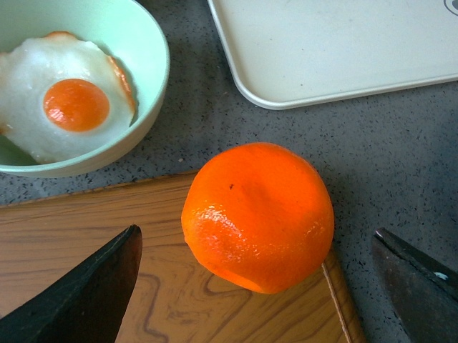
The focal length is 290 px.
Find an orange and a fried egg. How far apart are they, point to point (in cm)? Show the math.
Orange: pixel (258, 214), depth ≈ 11.6 cm
Fried egg: pixel (67, 103), depth ≈ 17.1 cm
Difference in the image plane ≈ 12.5 cm
Depth difference = 17.1 - 11.6 = 5.5 cm
Total distance = √(difference in the image plane² + depth difference²) = √(12.5² + 5.5²) = 13.7 cm
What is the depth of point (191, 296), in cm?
15.7
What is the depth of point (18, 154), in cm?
15.7
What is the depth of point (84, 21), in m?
0.193
